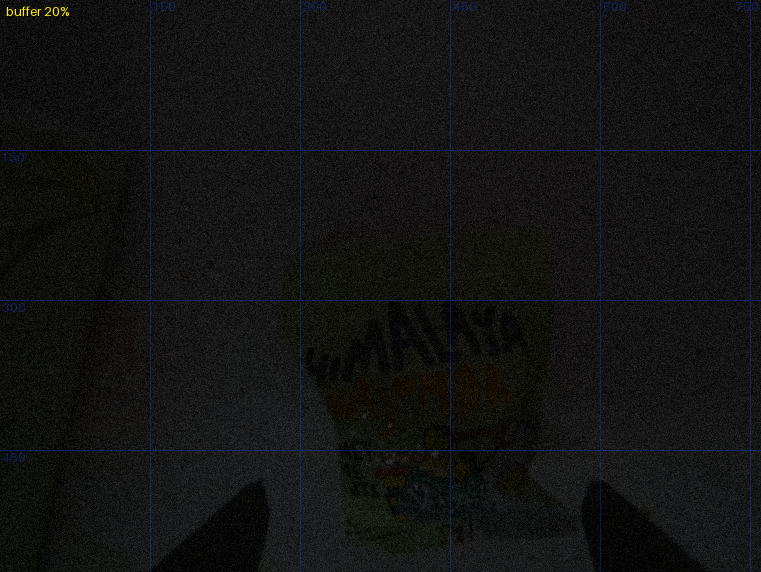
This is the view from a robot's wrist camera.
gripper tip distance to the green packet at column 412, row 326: 0.046 meters.
